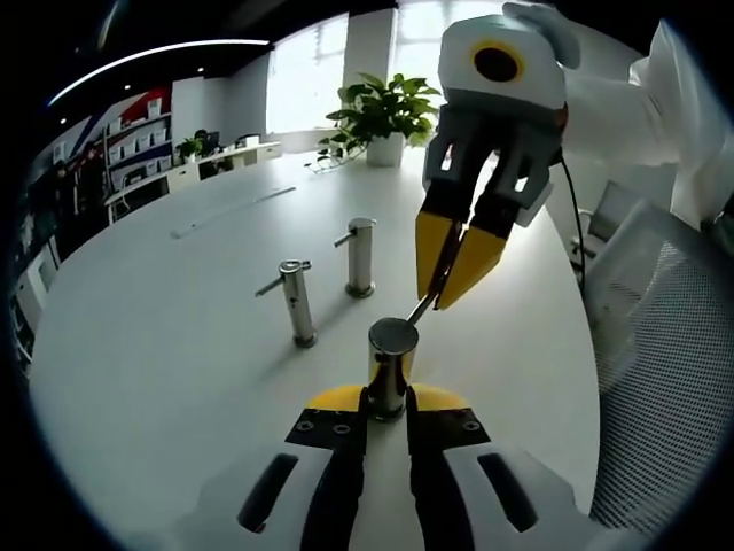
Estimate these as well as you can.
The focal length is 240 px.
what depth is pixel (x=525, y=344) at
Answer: That's 17 centimeters.
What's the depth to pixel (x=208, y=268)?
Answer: Pixel (x=208, y=268) sits about 23 centimeters away.
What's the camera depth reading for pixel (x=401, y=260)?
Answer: I'd estimate 27 centimeters.
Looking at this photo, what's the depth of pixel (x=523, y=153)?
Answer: Somewhere near 11 centimeters.
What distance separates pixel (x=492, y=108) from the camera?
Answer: It's about 11 centimeters away.
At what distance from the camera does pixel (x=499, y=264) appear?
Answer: It's roughly 28 centimeters from the lens.
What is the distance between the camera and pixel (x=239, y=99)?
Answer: I'd estimate 310 centimeters.
